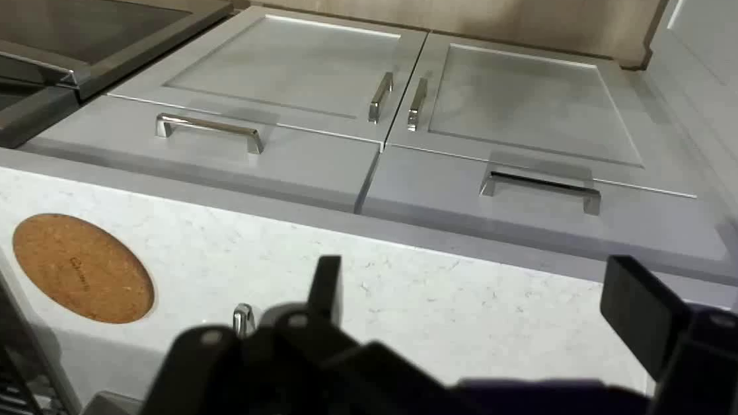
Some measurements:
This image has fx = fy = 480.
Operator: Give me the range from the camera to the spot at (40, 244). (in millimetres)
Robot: Somewhere near 583 mm.
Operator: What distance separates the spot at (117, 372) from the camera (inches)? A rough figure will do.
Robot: About 29 in from the camera.
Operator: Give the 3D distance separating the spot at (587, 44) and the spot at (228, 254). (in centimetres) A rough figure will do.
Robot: The distance is about 95 cm.
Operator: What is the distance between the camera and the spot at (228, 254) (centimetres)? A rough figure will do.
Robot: The depth is 54 cm.
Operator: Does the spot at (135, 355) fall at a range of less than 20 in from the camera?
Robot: no
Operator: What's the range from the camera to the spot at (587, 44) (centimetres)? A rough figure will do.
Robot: 109 cm, roughly.
